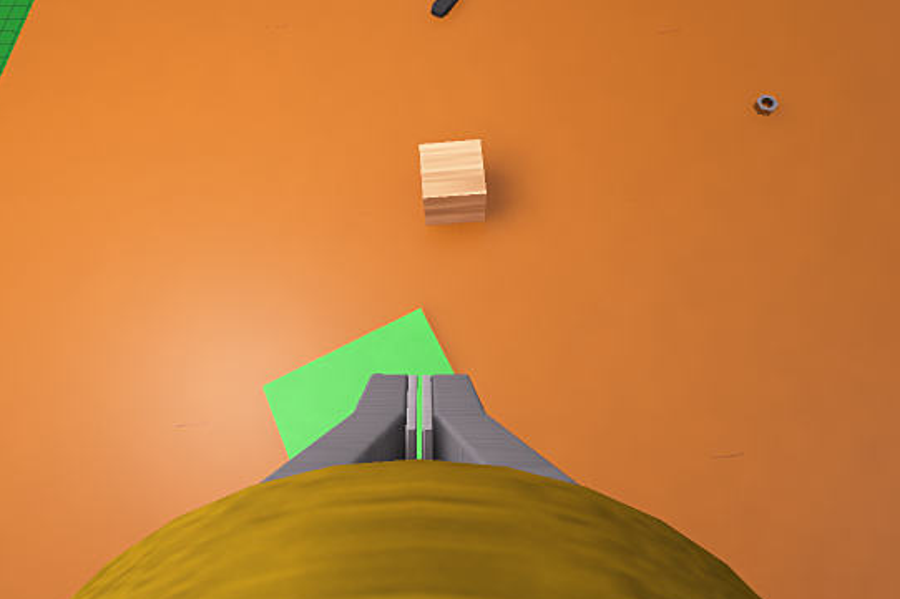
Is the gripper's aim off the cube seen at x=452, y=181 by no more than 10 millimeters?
no
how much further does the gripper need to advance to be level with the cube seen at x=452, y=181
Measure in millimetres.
281 millimeters more.
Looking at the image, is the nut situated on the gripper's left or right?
Should be right.
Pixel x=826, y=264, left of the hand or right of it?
Right, as far as I can tell.
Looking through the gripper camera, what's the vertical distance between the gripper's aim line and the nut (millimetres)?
The nut is 65 millimeters up.
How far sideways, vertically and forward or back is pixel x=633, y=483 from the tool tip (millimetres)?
Move 118 millimeters to the right, 145 millimeters down and 206 millimeters forward.
